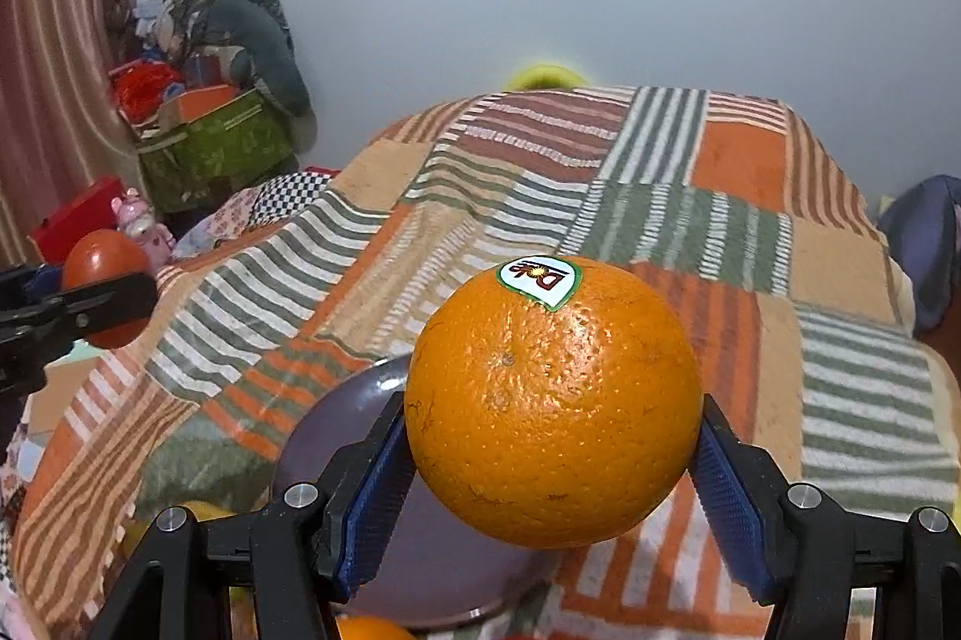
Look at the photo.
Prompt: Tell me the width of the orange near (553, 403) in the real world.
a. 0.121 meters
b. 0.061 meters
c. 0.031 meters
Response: b

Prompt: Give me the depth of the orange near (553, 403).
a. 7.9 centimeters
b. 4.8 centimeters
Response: a

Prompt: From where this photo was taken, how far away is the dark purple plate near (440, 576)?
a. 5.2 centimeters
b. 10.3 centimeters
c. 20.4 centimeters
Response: c

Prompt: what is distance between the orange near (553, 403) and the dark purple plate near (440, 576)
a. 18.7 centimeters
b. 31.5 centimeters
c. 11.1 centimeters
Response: a

